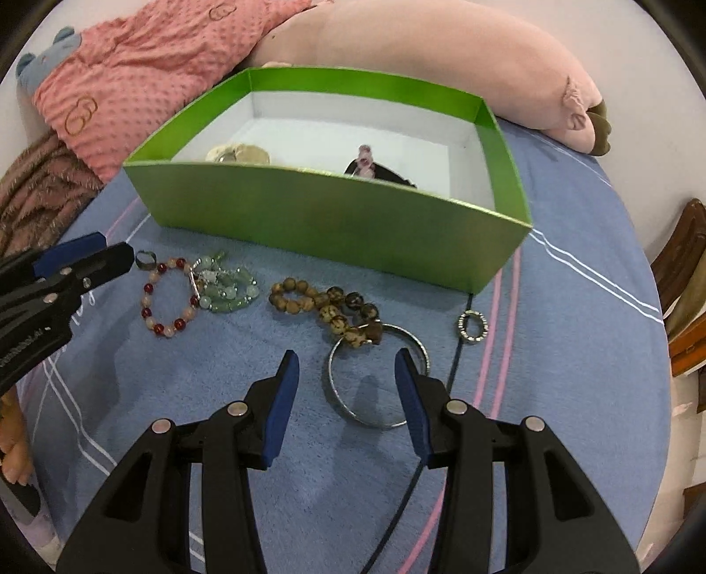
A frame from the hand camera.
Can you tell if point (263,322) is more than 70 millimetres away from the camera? Yes.
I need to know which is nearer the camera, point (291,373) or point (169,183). Point (291,373).
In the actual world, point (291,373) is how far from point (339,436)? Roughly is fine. Around 52 millimetres.
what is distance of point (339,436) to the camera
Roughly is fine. Around 129 millimetres.
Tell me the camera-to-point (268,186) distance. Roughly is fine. Around 135 millimetres.
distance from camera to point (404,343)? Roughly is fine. Around 157 millimetres.
